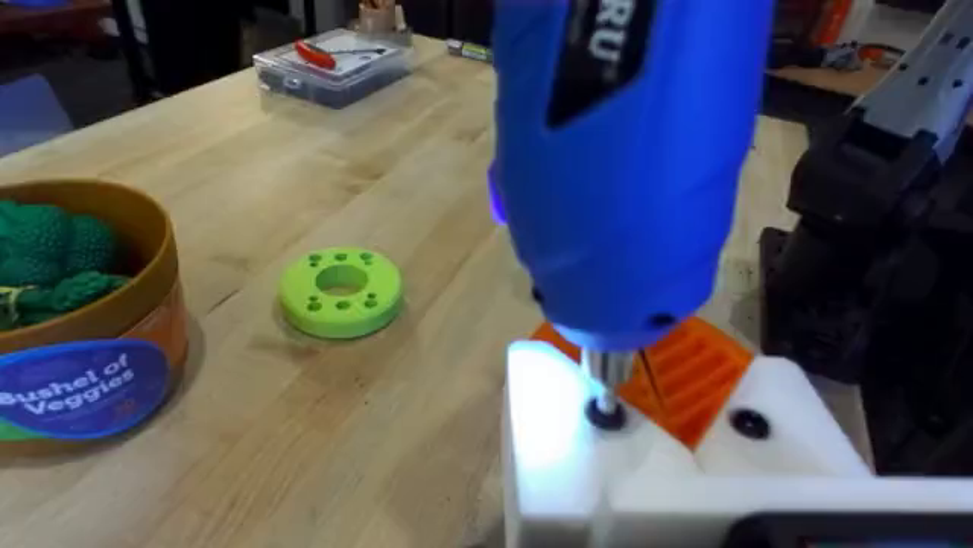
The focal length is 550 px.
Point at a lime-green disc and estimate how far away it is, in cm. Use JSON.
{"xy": [342, 282], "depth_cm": 42.5}
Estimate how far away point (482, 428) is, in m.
0.340
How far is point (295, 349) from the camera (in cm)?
37.5
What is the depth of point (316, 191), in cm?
54.2
